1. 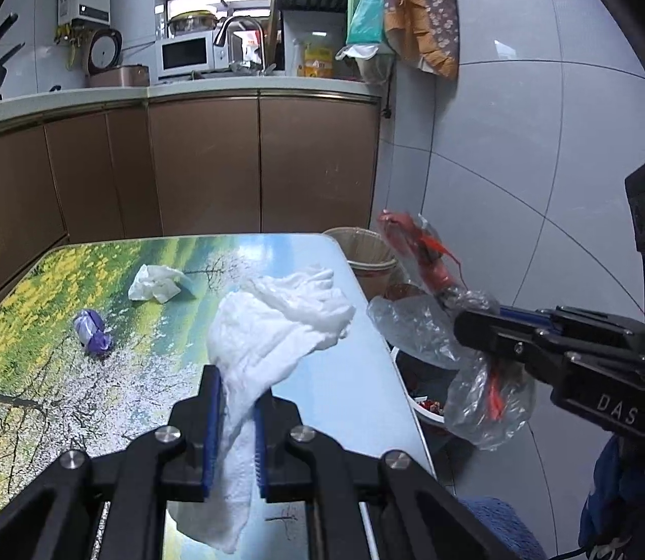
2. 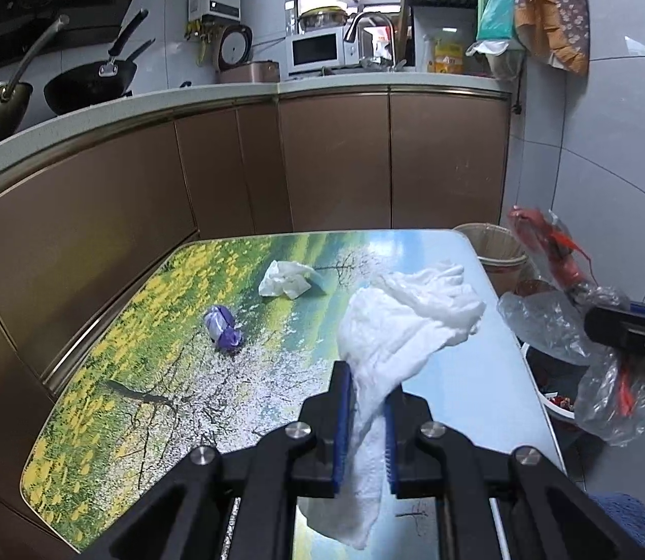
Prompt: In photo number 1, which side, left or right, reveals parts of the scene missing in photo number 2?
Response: right

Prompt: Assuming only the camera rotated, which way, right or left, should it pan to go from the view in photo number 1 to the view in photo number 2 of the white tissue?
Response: left

